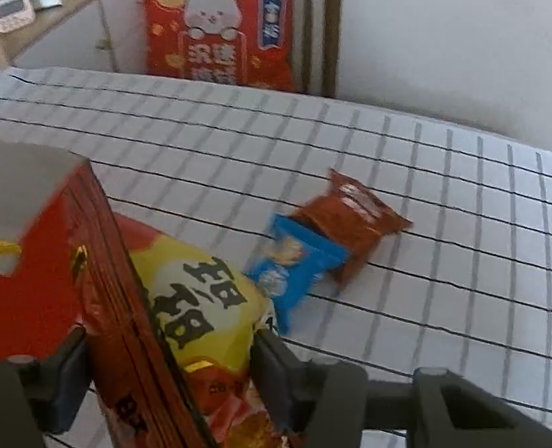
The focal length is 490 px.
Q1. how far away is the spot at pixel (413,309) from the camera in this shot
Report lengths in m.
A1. About 0.385 meters.

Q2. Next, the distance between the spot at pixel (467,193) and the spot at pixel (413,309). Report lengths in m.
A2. About 0.159 meters.

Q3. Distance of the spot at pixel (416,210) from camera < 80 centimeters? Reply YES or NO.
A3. YES.

